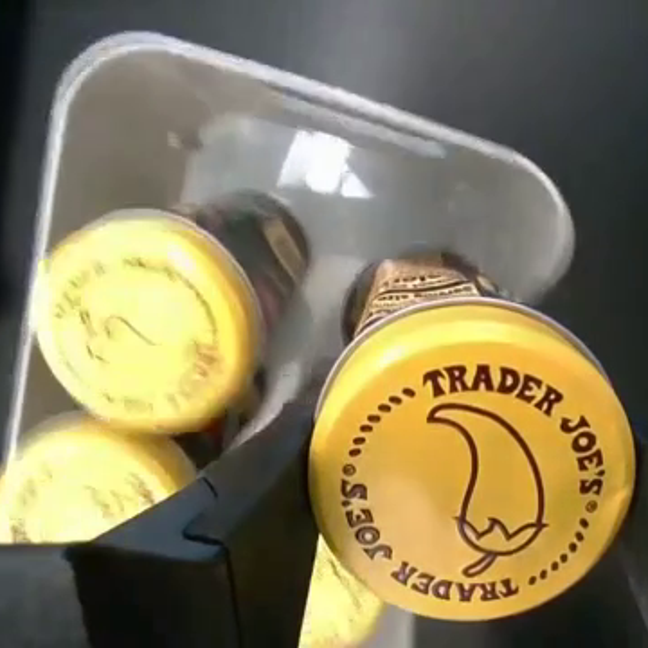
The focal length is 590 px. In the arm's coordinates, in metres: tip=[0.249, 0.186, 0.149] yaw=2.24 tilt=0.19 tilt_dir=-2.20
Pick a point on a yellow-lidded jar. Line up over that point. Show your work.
Yellow-lidded jar: pixel (470, 458)
Spot straight below the gripper: (456, 433)
Error right in the picture ≈ 0.001 m
Error up in the picture ≈ 0.007 m (measured parallel to the ground, though from here the point appears below the landing spot)
Picture right, in the arm's axes = (cos(yaw), sin(yaw)) = (cos(2.24), sin(2.24)) = (-0.620, 0.784)
Picture up, in the arm's axes = (-sin(yaw), cos(yaw)) = (-0.784, -0.620)
Move = error right × picture right + error up × picture up = 0.001 × (-0.620, 0.784) + 0.007 × (-0.784, -0.620) = (-0.006, -0.004) m
New position = tip + move = (0.249, 0.186) + (-0.006, -0.004) = (0.243, 0.182) m
Length of the move = √((-0.006)² + (-0.004)²) = 0.007 m
Lined up before the move (within 0.02 m)? 0.007 < 0.02, so yes
